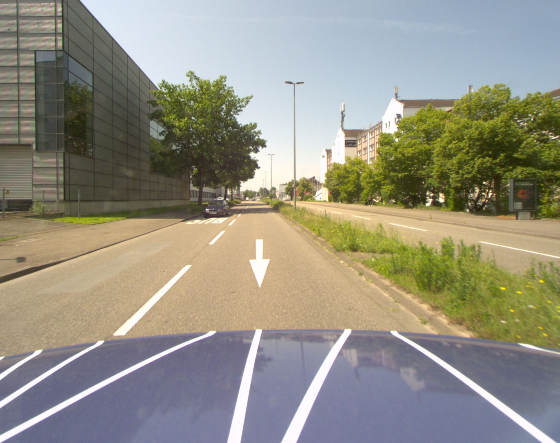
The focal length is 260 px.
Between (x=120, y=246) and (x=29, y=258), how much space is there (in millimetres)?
2550

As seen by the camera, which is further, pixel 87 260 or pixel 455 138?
pixel 455 138

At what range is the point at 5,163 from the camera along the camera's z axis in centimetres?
1607

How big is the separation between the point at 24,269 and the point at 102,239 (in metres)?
4.46

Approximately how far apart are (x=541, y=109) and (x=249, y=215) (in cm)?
2046

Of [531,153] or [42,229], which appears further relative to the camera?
[531,153]

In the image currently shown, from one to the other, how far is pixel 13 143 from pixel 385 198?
37.0 m

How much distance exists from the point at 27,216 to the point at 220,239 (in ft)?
42.0

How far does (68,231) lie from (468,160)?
24106mm

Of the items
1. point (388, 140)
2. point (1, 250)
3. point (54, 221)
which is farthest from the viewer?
point (388, 140)

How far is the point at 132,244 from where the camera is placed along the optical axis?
9578mm

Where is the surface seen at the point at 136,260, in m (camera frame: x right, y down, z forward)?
(-4.06, 1.07, 7.17)

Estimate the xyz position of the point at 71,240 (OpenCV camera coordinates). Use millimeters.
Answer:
(-8203, 723, 9782)

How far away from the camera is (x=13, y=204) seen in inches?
685

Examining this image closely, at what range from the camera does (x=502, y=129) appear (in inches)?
672

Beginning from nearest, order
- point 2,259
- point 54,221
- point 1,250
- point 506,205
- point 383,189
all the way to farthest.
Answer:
point 2,259
point 1,250
point 54,221
point 506,205
point 383,189

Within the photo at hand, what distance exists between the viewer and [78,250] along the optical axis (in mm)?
8093

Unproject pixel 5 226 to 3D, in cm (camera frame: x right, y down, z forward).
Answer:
(-1239, 26, 1090)

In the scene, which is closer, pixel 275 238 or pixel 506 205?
pixel 275 238

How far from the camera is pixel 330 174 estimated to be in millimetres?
55055

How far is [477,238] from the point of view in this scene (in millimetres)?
11096

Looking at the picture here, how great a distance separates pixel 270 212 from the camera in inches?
992

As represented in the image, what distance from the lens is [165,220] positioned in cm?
1785
